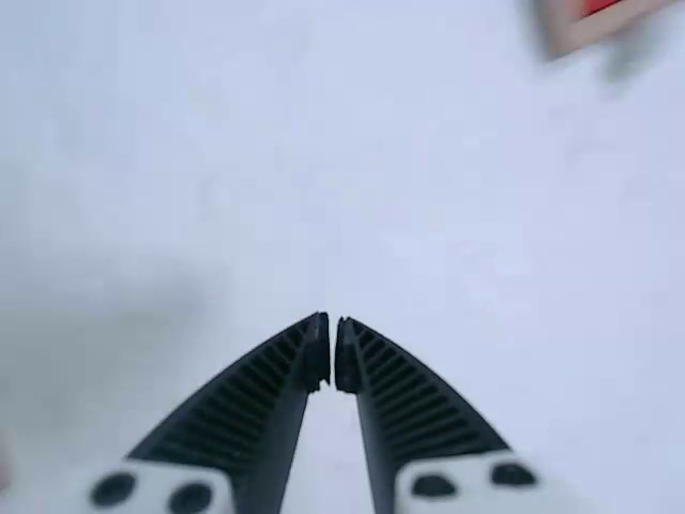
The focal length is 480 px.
Measured from the camera, the farther of the surface at (37, 261) and the surface at (535, 488) is the surface at (37, 261).
Measured from the camera, the farther of the surface at (537, 28) and the surface at (412, 496) is the surface at (537, 28).
Measured from the camera, the farther of the surface at (521, 258) and the surface at (149, 127) is the surface at (521, 258).
Looking through the camera, the surface at (635, 346) is about 0.22 m away.
Measured in 3D, the distance from the surface at (537, 28) to the surface at (521, 258) is 0.10 m.
